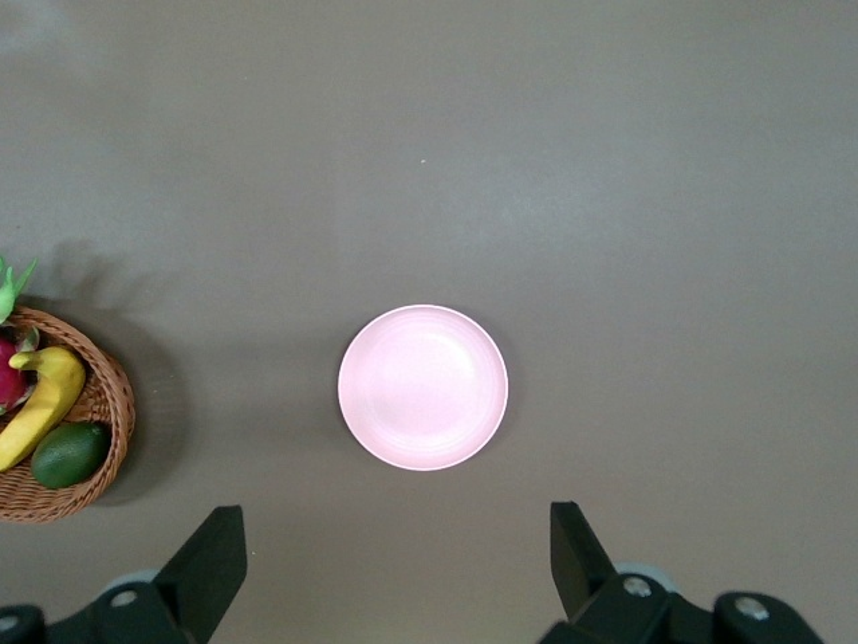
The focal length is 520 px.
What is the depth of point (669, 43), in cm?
57.8
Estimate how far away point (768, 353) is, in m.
0.612
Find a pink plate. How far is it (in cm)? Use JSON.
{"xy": [424, 385], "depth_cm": 61.3}
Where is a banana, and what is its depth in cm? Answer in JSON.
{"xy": [60, 372], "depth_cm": 55.0}
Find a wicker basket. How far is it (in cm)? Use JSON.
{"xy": [105, 401], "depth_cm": 61.3}
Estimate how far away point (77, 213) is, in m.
0.605
